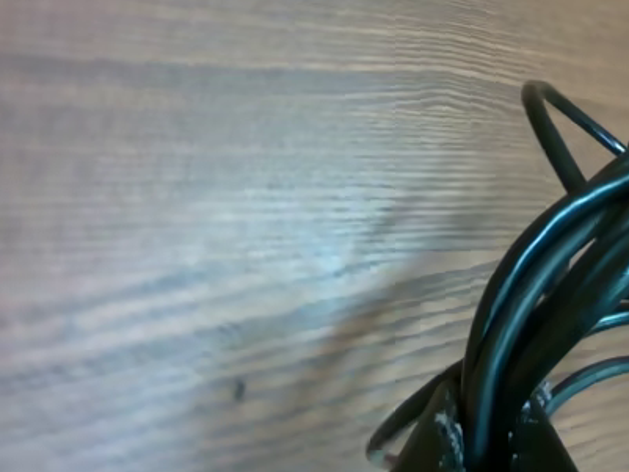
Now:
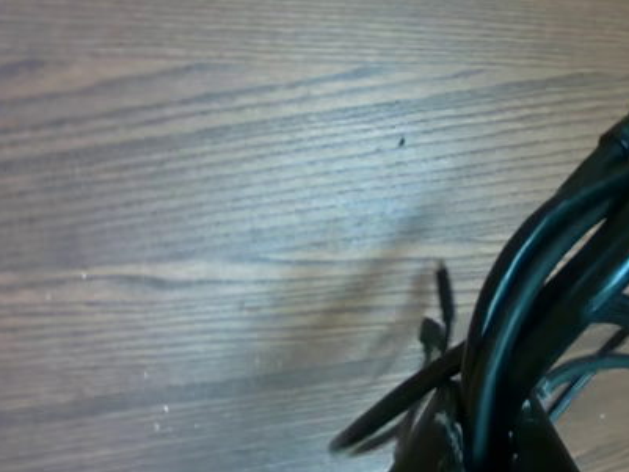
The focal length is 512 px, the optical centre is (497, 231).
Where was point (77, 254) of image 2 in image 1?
out of view
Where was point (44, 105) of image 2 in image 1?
out of view
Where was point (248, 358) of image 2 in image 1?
out of view
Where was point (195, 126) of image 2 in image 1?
out of view
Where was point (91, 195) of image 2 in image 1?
out of view
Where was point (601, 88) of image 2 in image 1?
hidden
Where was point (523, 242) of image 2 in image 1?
on the gripper
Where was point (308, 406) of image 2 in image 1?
out of view
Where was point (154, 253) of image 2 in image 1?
out of view
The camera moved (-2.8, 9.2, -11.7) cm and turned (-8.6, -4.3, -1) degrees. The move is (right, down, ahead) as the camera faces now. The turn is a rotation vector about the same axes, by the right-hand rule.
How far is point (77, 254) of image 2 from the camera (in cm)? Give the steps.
Match in image 1: out of view, so can't triangulate
Depth ≈ 28.3 cm
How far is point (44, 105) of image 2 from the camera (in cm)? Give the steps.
Match in image 1: out of view, so can't triangulate
Depth ≈ 28.2 cm
